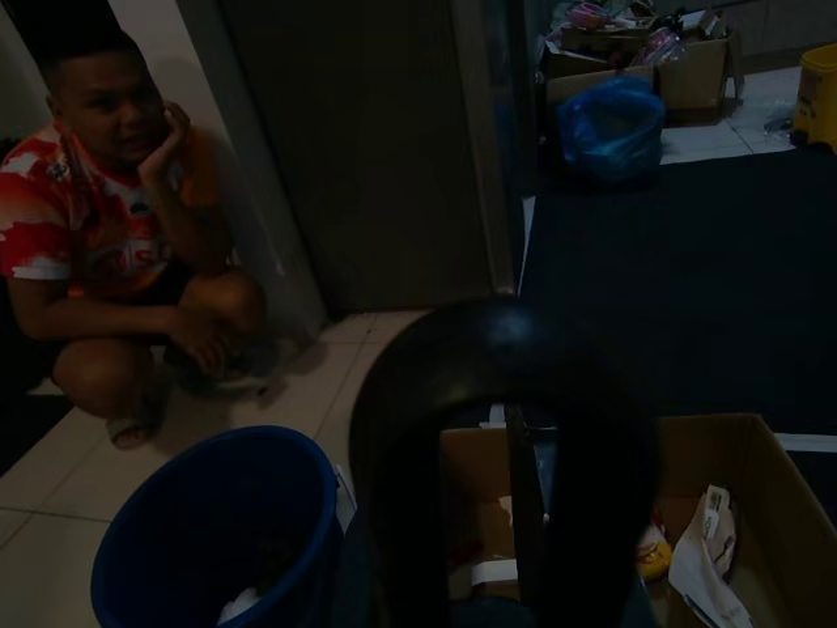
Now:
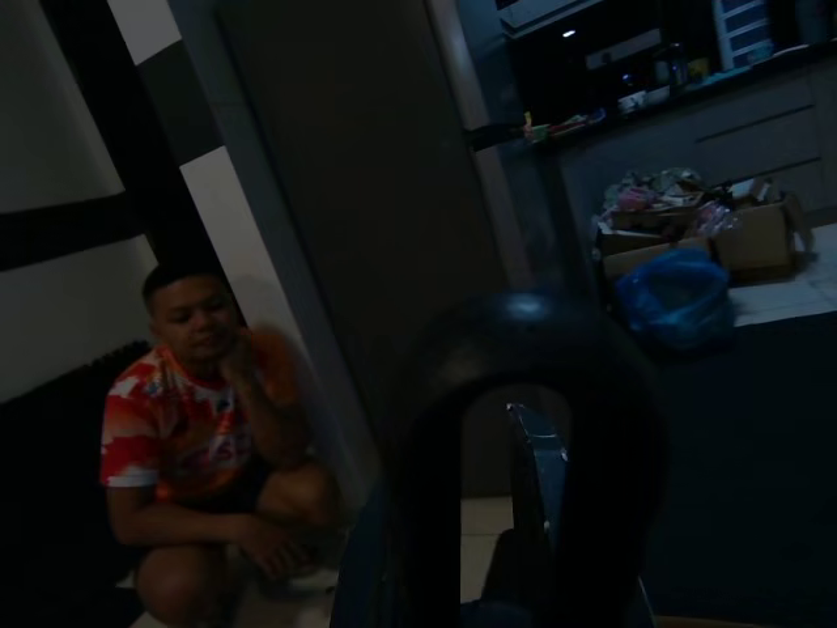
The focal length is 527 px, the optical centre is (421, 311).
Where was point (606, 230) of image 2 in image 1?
[554, 50]
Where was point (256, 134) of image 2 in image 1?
out of view
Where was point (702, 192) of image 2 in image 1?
[654, 18]
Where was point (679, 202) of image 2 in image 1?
[632, 24]
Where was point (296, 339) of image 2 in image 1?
[219, 131]
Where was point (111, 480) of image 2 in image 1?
[16, 271]
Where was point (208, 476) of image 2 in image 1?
[126, 277]
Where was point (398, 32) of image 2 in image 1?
out of view
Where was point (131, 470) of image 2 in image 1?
[39, 261]
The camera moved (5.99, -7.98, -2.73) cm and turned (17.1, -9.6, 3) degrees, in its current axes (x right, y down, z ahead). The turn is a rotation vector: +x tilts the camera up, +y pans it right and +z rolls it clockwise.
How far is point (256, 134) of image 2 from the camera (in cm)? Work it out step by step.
Match in image 1: out of view, so can't triangulate
Depth by eye ≈ 125.4 cm
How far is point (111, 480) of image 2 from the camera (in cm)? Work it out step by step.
Match in image 1: (16, 271)
Lens distortion: small
Corrected for the turn = (16, 271) rotated by (-17.1, 9.6, -3) degrees = (136, 444)
Parallax in y = 444 - 480 = -36 px
Pixels from centre = 444 - 311 = 133 px
Depth = (focal length · move down - pixels from centre · move ahead) / parallax = (527 · (-7.98) - 133 · (-2.73)) / (-36) = (-4205.46 - (-363.09)) / (-36) = -3842.37 / (-36) = 106.7 cm
